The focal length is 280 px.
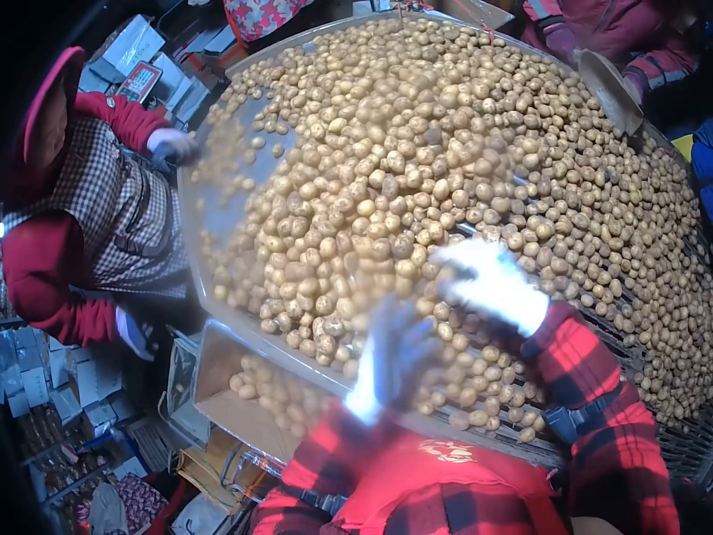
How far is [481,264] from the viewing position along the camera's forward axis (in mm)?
308

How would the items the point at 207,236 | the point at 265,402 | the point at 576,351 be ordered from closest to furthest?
the point at 576,351
the point at 207,236
the point at 265,402

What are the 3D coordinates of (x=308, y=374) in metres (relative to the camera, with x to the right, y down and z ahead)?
(-0.093, 0.193, 0.475)

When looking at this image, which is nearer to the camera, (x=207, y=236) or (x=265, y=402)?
(x=207, y=236)

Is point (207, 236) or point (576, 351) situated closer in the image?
point (576, 351)

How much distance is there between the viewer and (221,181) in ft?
2.048

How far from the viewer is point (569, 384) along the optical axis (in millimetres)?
231

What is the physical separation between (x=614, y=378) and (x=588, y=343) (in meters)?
0.061

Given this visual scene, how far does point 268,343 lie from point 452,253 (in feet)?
1.234

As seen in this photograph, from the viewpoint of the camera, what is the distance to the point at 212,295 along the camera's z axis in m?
0.570

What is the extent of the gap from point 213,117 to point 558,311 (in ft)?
3.077

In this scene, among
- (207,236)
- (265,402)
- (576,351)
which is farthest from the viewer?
(265,402)

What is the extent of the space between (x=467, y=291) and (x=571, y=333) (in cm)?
14.3

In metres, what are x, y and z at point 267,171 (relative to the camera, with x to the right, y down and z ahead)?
(-0.220, -0.234, 0.615)

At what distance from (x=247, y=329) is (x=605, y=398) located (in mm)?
620

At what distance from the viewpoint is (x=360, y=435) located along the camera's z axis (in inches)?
12.51

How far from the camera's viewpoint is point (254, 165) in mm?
618

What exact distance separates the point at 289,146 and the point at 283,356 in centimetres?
47.4

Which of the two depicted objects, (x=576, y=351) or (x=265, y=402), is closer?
(x=576, y=351)

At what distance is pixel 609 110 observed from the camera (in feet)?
1.266

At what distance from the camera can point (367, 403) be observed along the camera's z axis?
32.9 cm

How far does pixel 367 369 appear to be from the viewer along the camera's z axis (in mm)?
346

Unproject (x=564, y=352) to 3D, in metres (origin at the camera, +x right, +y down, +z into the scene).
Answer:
(0.236, 0.093, 0.236)
